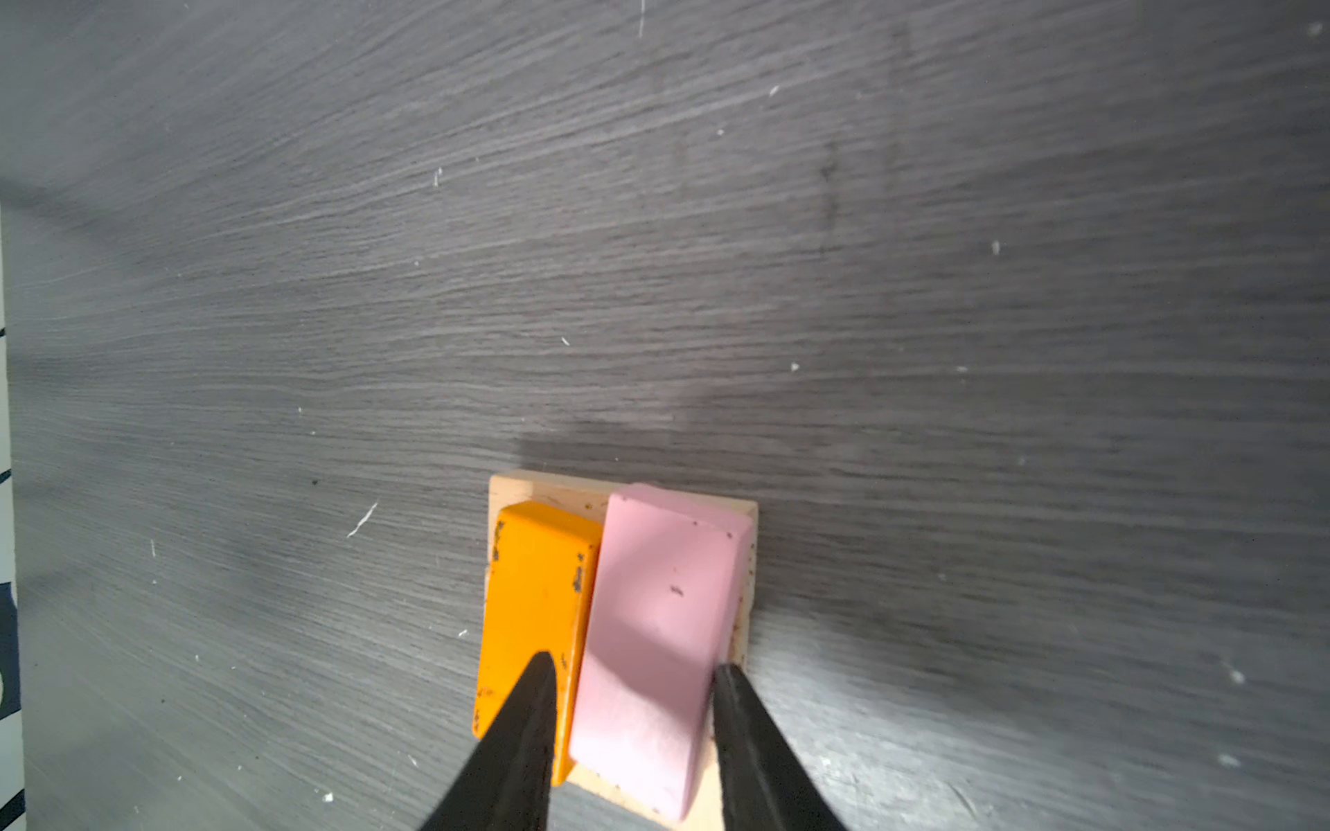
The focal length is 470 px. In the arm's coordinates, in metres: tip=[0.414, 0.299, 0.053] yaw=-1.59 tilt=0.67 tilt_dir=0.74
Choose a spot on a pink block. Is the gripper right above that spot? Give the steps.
Pink block: pixel (663, 611)
Going straight down, the gripper lands at: (640, 676)
Gap right in the picture ≈ 0.005 m
Gap up in the picture ≈ 0.013 m
Picture right, in the arm's axes = (cos(yaw), sin(yaw)) = (cos(-1.59), sin(-1.59)) = (-0.019, -1.000)
Picture up, in the arm's axes = (-sin(yaw), cos(yaw)) = (1.000, -0.019)
Move = gap right × picture right + gap up × picture up = 0.005 × (-0.019, -1.000) + 0.013 × (1.000, -0.019) = (0.013, -0.005) m
Target = tip + move = (0.414, 0.299) + (0.013, -0.005) = (0.427, 0.294) m
Distance to move = √(0.013² + (-0.005)²) = 0.014 m
Lined up (within 0.02 m)? 0.014 < 0.02, so yes
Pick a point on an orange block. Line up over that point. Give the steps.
Orange block: pixel (536, 598)
Going straight down, the gripper lands at: (640, 676)
Gap right in the picture ≈ -0.029 m
Gap up in the picture ≈ 0.010 m
Picture right, in the arm's axes = (cos(yaw), sin(yaw)) = (cos(-1.59), sin(-1.59)) = (-0.019, -1.000)
Picture up, in the arm's axes = (-sin(yaw), cos(yaw)) = (1.000, -0.019)
Move = gap right × picture right + gap up × picture up = -0.029 × (-0.019, -1.000) + 0.010 × (1.000, -0.019) = (0.011, 0.029) m
Target = tip + move = (0.414, 0.299) + (0.011, 0.029) = (0.425, 0.328) m
Distance to move = √(0.011² + 0.029²) = 0.031 m
Lined up before moving (within 0.02 m)? 0.031 ≥ 0.02, so no
